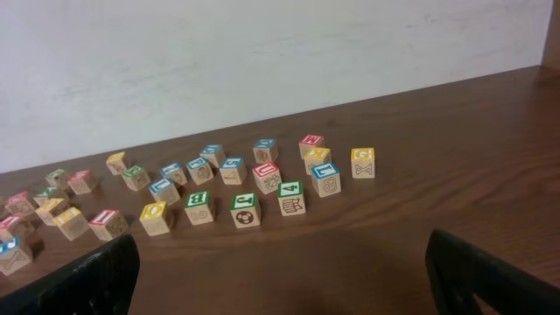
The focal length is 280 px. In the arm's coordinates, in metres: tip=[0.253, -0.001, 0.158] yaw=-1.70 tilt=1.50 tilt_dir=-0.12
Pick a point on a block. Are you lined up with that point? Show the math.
Block: pixel (246, 209)
Spot straight below the gripper: below the image
Offset right in the image: about -0.067 m
Offset up in the image: about 0.199 m
Image right, in the arm's axes = (cos(yaw), sin(yaw)) = (cos(-1.70), sin(-1.70)) = (-0.129, -0.992)
Image up, in the arm's axes = (-sin(yaw), cos(yaw)) = (0.992, -0.129)
Move = offset right * image right + offset up * image up = -0.067 * (-0.129, -0.992) + 0.199 * (0.992, -0.129) = (0.206, 0.041) m
Target = tip + move = (0.253, -0.001) + (0.206, 0.041) = (0.459, 0.040) m
Length of the move = sqrt(0.206^2 + 0.041^2) = 0.210 m
Lined up (within 0.02 m)? 0.210 >= 0.02, so no
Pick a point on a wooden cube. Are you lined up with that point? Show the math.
Wooden cube: pixel (108, 224)
Spot straight below the gripper: below the image
Offset right in the image: about -0.253 m
Offset up in the image: about 0.210 m
Image right, in the arm's axes = (cos(yaw), sin(yaw)) = (cos(-1.70), sin(-1.70)) = (-0.129, -0.992)
Image up, in the arm's axes = (-sin(yaw), cos(yaw)) = (0.992, -0.129)
Move = offset right * image right + offset up * image up = -0.253 * (-0.129, -0.992) + 0.210 * (0.992, -0.129) = (0.241, 0.224) m
Target = tip + move = (0.253, -0.001) + (0.241, 0.224) = (0.494, 0.223) m
Length of the move = sqrt(0.241^2 + 0.224^2) = 0.329 m
Lined up (within 0.02 m)? 0.329 >= 0.02, so no
